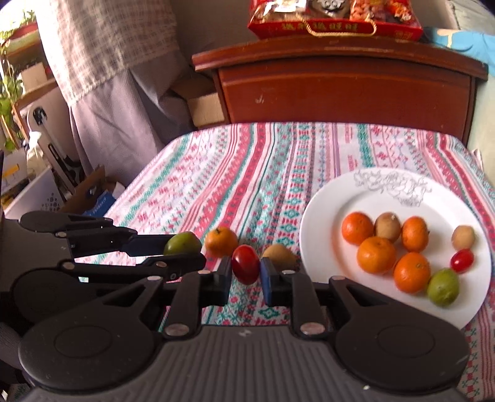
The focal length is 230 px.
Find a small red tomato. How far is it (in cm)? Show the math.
Position in the image: (244, 257)
Endpoints: (245, 244), (245, 284)
Size in the image = 284 - 244 = 40 px
Real size: about 2.6 cm
Distance = focal length * real size / size in the image = 230 * 2.6 / 40 = 14.9 cm
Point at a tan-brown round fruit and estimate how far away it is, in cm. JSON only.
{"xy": [387, 224], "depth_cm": 17.7}
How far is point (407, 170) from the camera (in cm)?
23.7
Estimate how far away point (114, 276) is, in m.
0.115
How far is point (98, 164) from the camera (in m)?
0.559
